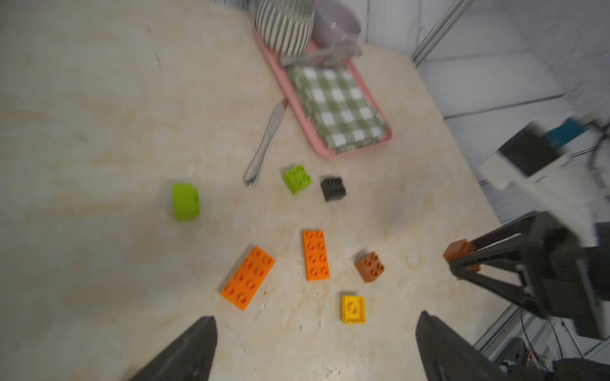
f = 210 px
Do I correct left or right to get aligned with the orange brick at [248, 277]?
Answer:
left
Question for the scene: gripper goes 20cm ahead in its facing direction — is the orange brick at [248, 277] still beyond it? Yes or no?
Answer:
no
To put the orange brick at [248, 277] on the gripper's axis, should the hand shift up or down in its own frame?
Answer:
down
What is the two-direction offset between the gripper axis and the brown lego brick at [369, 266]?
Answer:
right 8.4cm, then down 13.4cm
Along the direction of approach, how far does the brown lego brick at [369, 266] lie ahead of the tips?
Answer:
17.8cm
